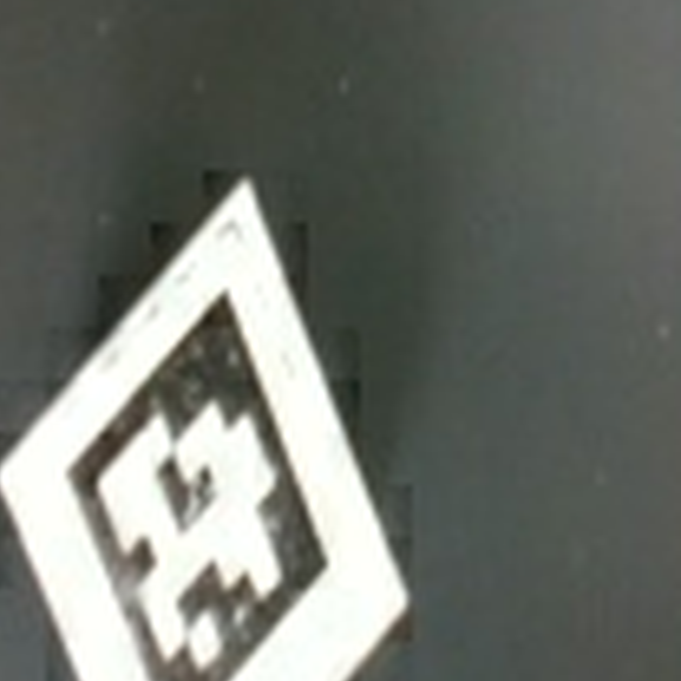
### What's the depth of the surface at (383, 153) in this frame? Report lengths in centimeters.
13.8 centimeters.

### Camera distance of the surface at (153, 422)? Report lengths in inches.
4.2 inches.

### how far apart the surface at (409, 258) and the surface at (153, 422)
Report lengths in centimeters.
4.4 centimeters.

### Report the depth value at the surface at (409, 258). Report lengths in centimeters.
13.9 centimeters.

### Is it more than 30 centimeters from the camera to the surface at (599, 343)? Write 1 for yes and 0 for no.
0

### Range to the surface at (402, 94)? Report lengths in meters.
0.138 meters.

